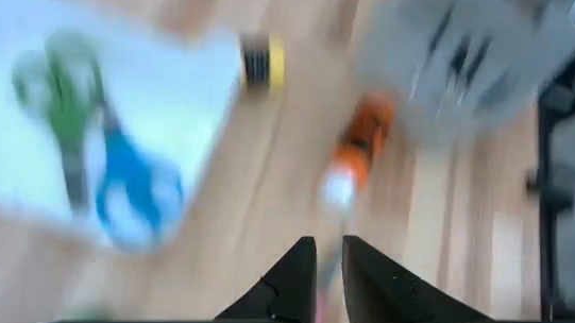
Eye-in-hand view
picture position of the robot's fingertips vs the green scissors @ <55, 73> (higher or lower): Lower
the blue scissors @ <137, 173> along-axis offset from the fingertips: 132 millimeters
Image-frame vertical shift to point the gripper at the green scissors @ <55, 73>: Up
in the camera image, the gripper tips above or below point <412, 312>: Above
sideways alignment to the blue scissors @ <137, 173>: 125 millimeters to the left
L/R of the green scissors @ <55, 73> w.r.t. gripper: Left
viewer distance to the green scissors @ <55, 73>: 251 millimeters
